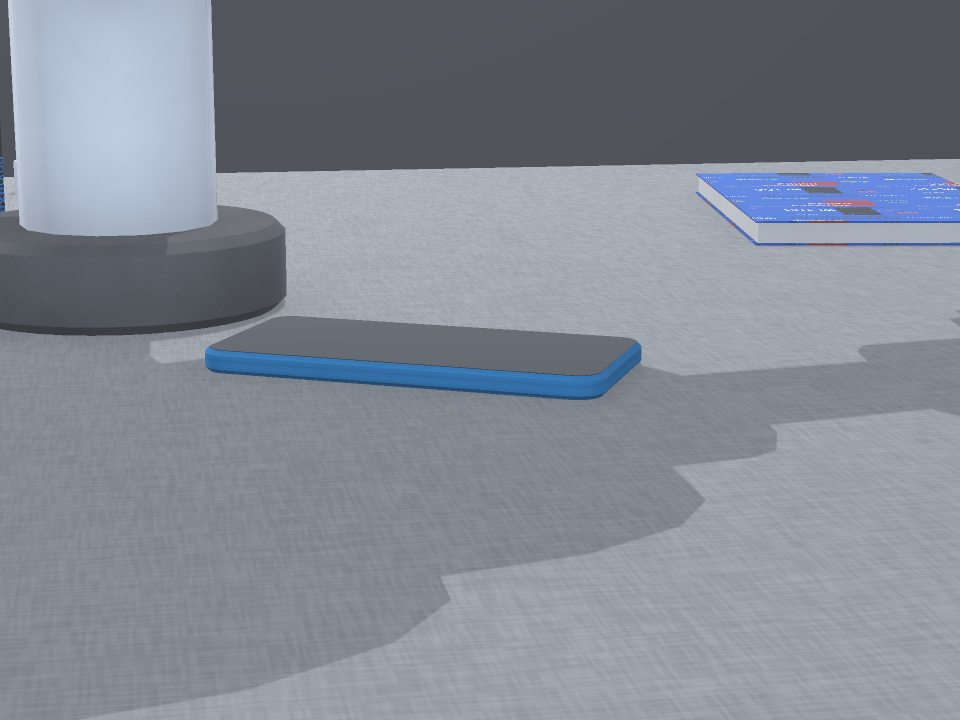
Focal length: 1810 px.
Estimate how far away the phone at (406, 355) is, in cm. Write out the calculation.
True size ≈ 14.6 cm
Opposite edges: (214, 343), (629, 370)
Size in the image = √((629 - 214)² + (370 - 343)²) = 416 px
Depth = focal length × true size / size in the image = 1810 × 14.6 / 416 = 63.5 cm
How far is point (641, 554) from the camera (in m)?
0.439
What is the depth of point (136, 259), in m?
0.689
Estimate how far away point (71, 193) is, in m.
0.711
